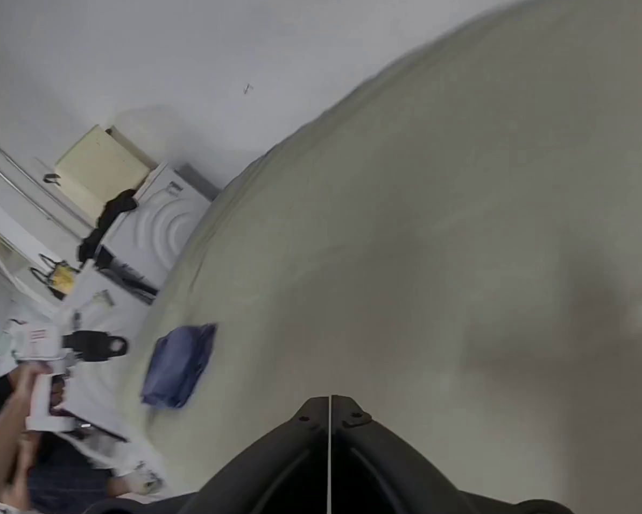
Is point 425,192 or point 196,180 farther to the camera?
point 196,180

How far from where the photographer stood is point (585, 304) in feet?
0.577

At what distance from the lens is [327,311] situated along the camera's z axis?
1.263 feet

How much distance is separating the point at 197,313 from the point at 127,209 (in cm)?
90.3

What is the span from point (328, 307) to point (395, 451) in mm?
321

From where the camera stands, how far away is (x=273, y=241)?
2.117 feet

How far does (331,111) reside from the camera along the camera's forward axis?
1046 mm

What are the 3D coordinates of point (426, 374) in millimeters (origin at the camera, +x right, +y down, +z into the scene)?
(92, 101, 243)

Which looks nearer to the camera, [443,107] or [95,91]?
[443,107]

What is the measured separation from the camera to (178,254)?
134.6 cm

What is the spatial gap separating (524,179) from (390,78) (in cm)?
73.3

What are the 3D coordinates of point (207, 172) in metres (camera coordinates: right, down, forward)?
(-0.596, -0.449, 1.514)

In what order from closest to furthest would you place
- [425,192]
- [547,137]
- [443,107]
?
[547,137] → [425,192] → [443,107]

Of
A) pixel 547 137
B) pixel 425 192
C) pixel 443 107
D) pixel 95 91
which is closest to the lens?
pixel 547 137

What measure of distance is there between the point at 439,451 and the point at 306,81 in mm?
1170

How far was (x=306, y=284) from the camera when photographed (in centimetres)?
45.4

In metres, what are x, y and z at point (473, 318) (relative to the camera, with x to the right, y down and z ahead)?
(0.134, 0.053, 0.243)

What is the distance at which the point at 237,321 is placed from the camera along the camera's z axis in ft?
1.768

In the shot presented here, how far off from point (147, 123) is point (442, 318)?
64.04 inches

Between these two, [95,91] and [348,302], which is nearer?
[348,302]

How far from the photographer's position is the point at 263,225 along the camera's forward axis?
2.476 feet

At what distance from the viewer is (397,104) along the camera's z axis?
64.8 centimetres

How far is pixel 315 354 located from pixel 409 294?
0.133 meters
